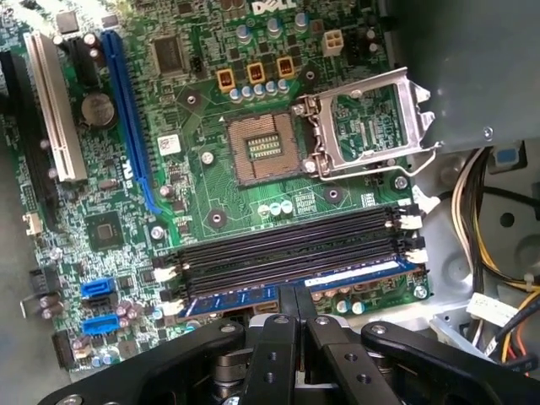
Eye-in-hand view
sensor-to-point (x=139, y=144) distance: 7.9 in
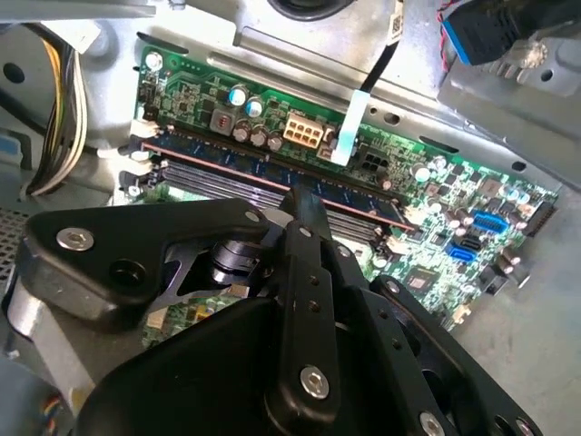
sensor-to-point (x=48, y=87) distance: 7.4 in
